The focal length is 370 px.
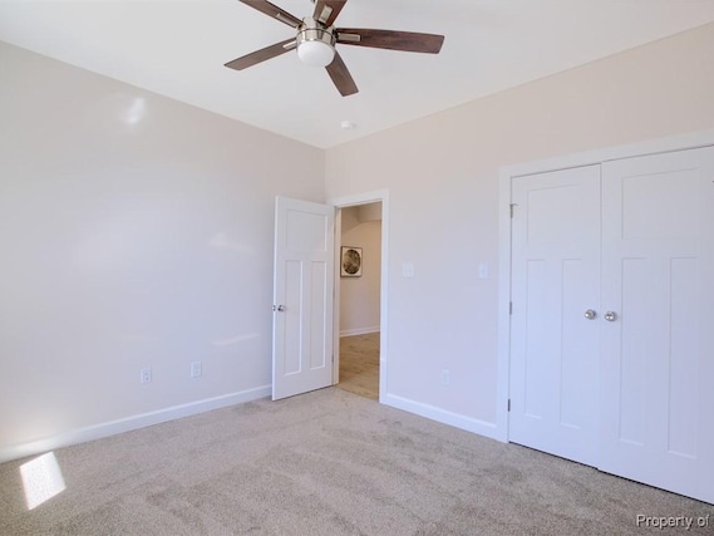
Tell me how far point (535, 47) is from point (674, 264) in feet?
5.05

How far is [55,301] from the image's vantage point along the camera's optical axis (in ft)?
8.62

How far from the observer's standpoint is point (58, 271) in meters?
2.63

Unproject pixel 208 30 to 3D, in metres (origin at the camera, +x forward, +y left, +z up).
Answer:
(2.23, 0.87, 1.40)

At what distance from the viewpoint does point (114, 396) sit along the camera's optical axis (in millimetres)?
2882

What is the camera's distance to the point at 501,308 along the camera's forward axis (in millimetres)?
2761

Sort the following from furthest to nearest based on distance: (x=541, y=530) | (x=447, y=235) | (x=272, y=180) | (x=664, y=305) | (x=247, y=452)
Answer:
1. (x=272, y=180)
2. (x=447, y=235)
3. (x=247, y=452)
4. (x=664, y=305)
5. (x=541, y=530)

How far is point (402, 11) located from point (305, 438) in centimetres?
284

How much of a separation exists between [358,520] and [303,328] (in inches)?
84.0

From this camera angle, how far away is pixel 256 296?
3.71m

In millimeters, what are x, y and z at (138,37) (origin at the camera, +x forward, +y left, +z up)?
(2336, 1337, 1418)

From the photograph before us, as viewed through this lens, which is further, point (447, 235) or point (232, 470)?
point (447, 235)

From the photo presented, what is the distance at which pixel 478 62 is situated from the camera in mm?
2452

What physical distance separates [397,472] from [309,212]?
8.32 feet

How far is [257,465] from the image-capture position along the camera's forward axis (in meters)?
2.41

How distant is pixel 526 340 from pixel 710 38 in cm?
205

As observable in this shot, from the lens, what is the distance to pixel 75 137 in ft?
8.87

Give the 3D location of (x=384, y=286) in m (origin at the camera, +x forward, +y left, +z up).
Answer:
(3.61, -0.27, -0.18)

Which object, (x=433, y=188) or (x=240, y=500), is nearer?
(x=240, y=500)

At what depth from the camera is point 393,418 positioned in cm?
318

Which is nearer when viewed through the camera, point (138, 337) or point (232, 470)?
point (232, 470)

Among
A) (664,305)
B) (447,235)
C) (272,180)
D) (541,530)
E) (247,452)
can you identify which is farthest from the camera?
(272,180)

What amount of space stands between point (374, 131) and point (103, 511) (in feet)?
11.4
